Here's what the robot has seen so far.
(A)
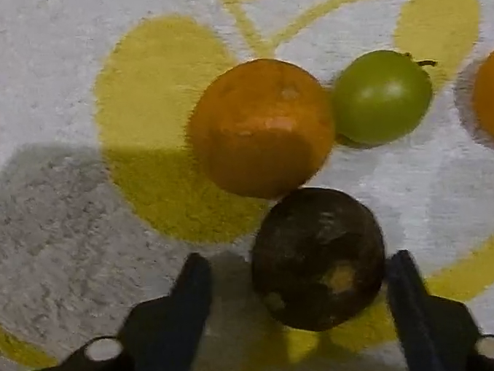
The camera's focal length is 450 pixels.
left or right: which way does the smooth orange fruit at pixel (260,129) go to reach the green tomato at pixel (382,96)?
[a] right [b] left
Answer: [a]
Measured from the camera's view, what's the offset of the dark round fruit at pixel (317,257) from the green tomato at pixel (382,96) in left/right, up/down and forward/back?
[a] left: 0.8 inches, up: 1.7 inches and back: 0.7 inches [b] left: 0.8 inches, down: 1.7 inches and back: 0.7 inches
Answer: [b]
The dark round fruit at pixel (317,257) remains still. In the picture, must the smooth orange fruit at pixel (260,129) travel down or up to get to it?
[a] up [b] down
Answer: [b]
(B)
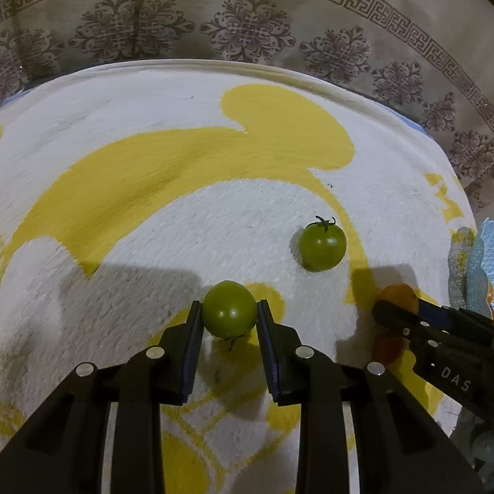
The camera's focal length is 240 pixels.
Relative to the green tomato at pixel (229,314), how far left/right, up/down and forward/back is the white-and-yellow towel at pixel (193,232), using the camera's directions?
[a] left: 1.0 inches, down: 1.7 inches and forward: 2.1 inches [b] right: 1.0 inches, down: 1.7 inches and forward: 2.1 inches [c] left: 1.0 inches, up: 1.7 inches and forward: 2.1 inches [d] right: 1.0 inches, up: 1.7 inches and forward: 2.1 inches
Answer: [c]
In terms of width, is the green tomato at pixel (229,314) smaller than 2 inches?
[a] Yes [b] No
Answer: [a]
